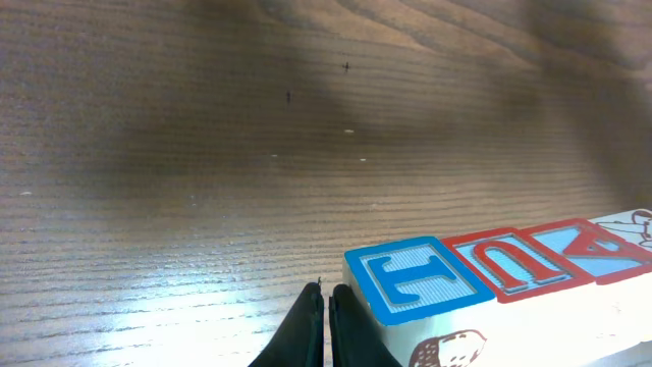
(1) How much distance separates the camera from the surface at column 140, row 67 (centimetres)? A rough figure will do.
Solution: 14
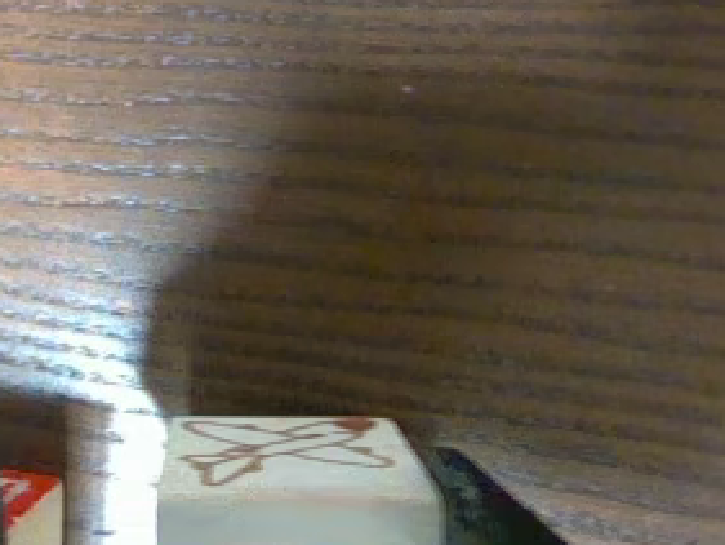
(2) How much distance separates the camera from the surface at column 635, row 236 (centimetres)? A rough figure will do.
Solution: 12
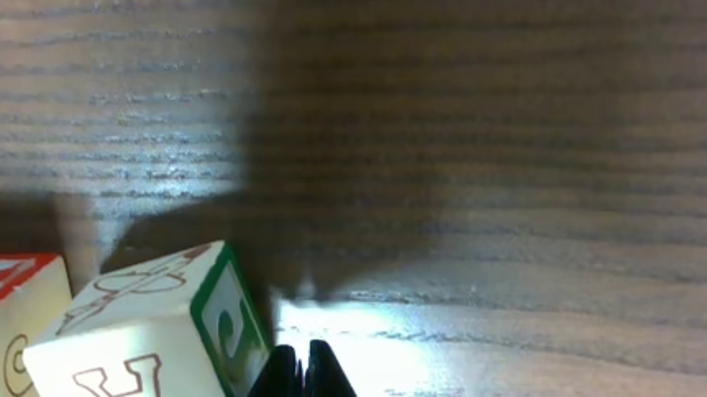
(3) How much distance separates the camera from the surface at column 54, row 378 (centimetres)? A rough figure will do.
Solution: 8
